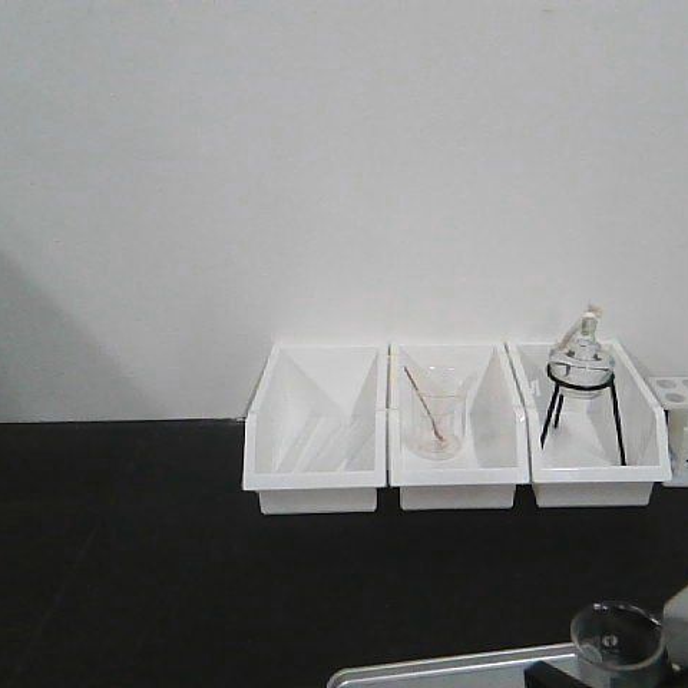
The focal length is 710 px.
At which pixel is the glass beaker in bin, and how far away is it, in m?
(439, 396), 0.969 m
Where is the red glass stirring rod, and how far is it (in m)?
(437, 433), 0.928 m
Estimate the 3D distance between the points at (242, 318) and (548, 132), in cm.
45.5
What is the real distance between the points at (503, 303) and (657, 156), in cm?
26.3
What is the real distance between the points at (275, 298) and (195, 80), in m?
0.276
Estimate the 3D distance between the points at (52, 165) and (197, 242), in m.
0.185
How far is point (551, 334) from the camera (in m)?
0.957
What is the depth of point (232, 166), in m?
0.853
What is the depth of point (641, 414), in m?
0.840
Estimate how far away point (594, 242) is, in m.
0.906
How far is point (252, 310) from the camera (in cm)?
92.5
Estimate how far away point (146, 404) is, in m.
0.984
